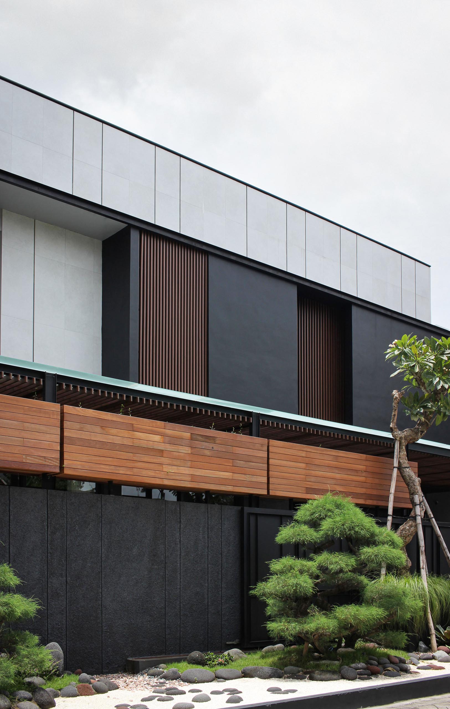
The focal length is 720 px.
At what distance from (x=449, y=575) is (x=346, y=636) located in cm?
463

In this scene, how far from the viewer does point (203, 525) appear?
11.1 m

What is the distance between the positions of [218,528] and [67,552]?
272 cm

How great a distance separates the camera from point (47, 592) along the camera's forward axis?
29.7 ft

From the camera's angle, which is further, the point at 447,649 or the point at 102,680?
the point at 447,649

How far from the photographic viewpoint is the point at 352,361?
61.8 ft

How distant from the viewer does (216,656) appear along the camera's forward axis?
10.2 meters

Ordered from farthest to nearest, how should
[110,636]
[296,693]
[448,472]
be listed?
[448,472]
[110,636]
[296,693]

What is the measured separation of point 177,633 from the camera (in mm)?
10430

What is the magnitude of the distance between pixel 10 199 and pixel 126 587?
25.2 ft

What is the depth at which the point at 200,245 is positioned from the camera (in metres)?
15.9

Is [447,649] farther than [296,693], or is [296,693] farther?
[447,649]

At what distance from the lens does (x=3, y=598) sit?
7.34 m

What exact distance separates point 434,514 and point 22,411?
1493 centimetres

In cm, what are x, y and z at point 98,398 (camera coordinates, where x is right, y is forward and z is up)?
(-190, 1075, -66)

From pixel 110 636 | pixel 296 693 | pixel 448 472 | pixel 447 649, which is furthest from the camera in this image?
pixel 448 472

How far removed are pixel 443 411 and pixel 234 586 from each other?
18.8 feet

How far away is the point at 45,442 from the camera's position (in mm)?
9258

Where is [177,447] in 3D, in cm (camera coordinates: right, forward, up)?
(-72, 1078, -140)

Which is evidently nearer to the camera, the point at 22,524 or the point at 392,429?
the point at 22,524

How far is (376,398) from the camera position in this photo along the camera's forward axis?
63.3 feet

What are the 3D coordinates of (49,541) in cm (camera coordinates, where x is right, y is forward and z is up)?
(-226, 923, -241)

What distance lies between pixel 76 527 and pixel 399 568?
509cm
